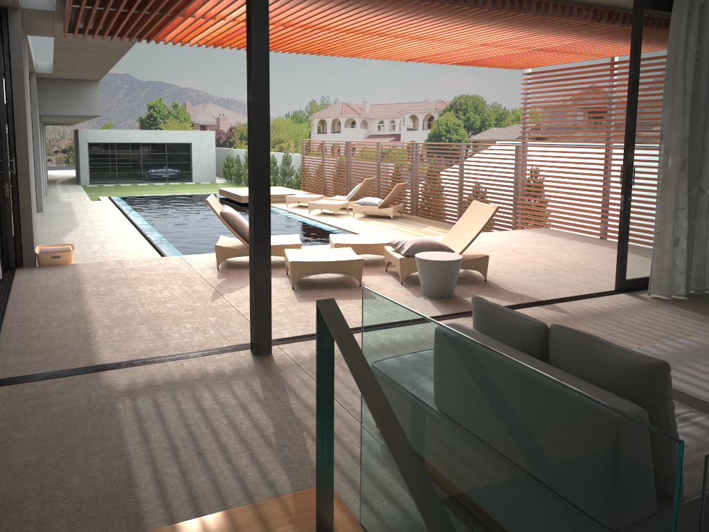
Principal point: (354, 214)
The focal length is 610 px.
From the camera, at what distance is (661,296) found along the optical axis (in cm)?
609

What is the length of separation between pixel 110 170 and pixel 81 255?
23494mm

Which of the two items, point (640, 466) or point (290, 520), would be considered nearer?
point (640, 466)

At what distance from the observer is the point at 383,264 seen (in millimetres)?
7580

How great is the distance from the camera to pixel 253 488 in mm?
2705

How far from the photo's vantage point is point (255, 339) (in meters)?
4.32

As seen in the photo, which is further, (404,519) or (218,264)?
(218,264)

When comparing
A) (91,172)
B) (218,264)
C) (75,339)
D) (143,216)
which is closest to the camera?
(75,339)

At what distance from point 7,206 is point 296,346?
4346 millimetres

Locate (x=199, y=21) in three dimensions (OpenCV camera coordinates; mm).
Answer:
(-1736, -2160, 6834)

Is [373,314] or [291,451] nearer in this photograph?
[373,314]

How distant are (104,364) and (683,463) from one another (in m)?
3.47

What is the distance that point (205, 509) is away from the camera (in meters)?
2.55

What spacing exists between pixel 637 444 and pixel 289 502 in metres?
1.78

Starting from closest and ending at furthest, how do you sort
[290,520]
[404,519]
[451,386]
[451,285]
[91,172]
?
[451,386] → [404,519] → [290,520] → [451,285] → [91,172]

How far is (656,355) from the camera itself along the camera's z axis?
3.70 meters

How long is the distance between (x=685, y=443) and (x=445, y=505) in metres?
1.05

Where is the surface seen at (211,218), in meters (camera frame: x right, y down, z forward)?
(-3.24, 0.09, 13.85)

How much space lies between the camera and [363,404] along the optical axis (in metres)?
2.39

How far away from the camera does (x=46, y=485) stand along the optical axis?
8.90ft

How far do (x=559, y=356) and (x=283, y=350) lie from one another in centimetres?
263

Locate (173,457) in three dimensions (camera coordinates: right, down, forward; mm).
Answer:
(-876, 1175, 2962)

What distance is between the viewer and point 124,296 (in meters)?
5.96
